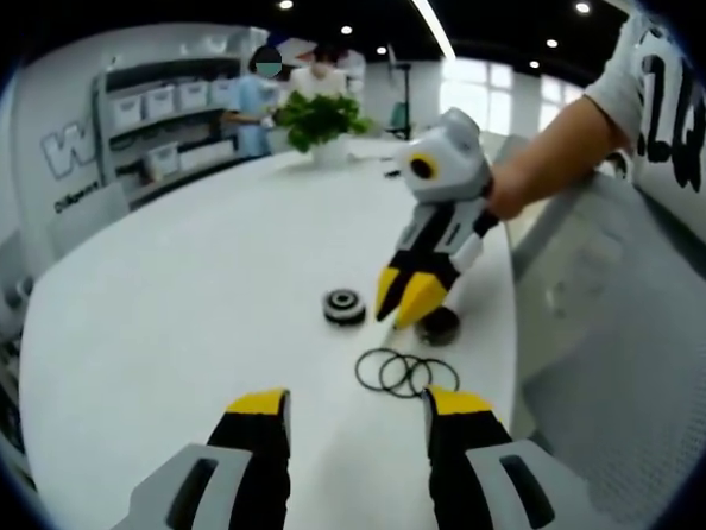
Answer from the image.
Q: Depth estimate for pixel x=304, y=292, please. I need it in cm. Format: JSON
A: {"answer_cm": 28.6}
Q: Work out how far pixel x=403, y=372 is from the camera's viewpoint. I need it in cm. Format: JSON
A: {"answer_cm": 19.5}
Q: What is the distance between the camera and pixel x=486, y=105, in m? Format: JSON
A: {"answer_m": 3.532}
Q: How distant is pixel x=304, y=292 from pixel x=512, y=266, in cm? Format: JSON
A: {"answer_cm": 29.8}
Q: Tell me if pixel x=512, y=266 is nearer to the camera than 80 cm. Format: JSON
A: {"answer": true}
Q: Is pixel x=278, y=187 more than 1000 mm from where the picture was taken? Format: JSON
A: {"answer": false}
